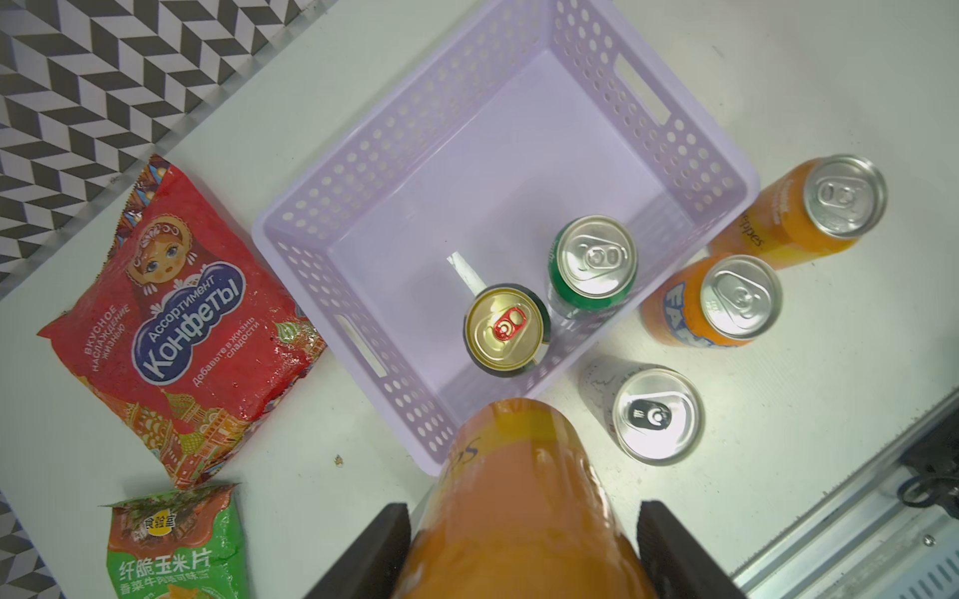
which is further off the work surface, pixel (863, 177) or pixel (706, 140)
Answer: pixel (863, 177)
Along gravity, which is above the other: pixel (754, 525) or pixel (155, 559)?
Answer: pixel (155, 559)
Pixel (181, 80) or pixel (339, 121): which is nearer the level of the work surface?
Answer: pixel (339, 121)
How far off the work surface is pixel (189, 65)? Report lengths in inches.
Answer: approximately 1.3 in
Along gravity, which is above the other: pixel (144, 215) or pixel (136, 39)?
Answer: pixel (136, 39)
